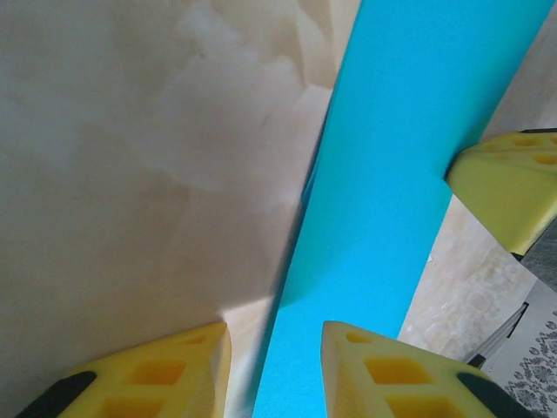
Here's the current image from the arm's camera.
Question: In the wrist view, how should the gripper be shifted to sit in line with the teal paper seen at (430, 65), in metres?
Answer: Centering the claw on the teal paper means moving it 0.05 metres right and 0.07 metres up.

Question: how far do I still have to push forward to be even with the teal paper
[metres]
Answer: Looking down the gripper's axis, the fingertips are behind the teal paper by 0.04 metres.

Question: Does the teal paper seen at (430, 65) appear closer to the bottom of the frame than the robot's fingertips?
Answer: No.

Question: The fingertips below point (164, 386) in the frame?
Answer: No.

